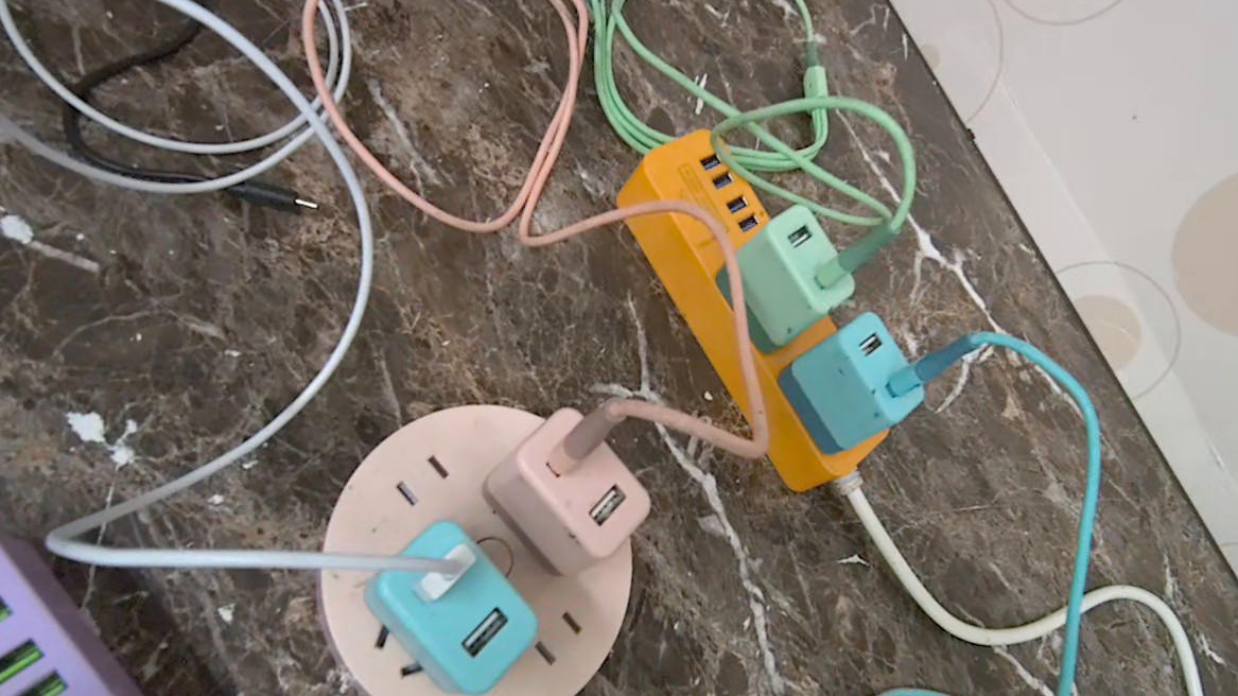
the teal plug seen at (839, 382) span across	0.048 meters
